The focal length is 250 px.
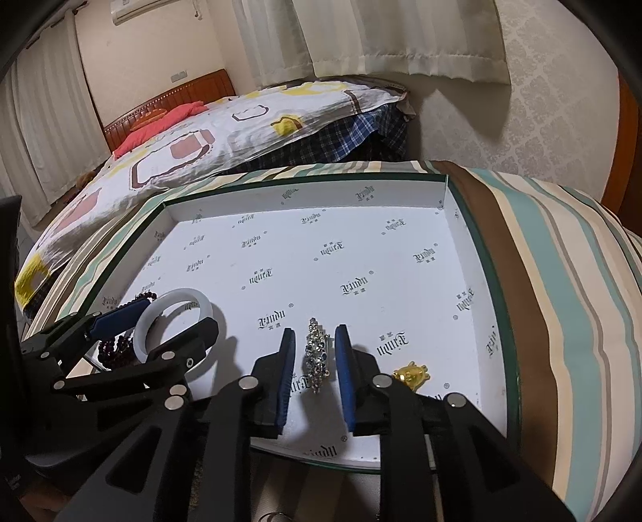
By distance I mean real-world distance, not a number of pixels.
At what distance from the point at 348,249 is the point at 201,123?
833 millimetres

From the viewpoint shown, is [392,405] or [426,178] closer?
[392,405]

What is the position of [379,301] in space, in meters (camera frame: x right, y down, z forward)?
(0.042, 0.017, 0.150)

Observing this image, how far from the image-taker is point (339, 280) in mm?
167

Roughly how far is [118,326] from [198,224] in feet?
0.531

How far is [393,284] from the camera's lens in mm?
156

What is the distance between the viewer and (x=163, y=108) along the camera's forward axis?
5.378ft

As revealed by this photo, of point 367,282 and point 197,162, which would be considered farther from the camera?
point 197,162

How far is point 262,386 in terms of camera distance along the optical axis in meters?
0.076

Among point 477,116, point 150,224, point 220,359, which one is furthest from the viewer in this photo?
point 477,116

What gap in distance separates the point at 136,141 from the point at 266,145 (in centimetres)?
168.1

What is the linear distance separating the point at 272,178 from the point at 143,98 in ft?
8.408

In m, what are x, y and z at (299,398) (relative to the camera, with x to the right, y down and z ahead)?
(-0.007, 0.065, 0.118)

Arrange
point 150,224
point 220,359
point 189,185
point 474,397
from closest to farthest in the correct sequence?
point 474,397 < point 220,359 < point 150,224 < point 189,185

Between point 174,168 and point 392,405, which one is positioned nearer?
point 392,405

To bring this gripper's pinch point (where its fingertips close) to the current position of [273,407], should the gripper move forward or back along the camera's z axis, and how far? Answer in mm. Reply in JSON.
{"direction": "back", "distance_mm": 60}

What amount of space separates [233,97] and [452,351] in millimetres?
2470

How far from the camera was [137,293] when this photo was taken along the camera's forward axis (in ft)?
0.669

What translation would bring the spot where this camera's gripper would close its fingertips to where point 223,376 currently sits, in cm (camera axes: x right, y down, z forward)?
(-5.6, 2.5, 0.5)

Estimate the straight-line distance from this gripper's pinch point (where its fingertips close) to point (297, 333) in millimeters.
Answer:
20

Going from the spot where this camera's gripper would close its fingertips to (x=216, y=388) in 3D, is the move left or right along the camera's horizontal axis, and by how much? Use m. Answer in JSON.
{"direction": "left", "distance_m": 0.059}

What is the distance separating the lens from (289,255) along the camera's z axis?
0.638ft

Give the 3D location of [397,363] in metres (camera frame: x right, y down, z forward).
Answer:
(0.045, 0.048, 0.121)

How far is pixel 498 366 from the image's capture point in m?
0.086

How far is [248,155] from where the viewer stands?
0.556 meters

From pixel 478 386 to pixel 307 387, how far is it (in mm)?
94

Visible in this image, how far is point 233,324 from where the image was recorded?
0.159m
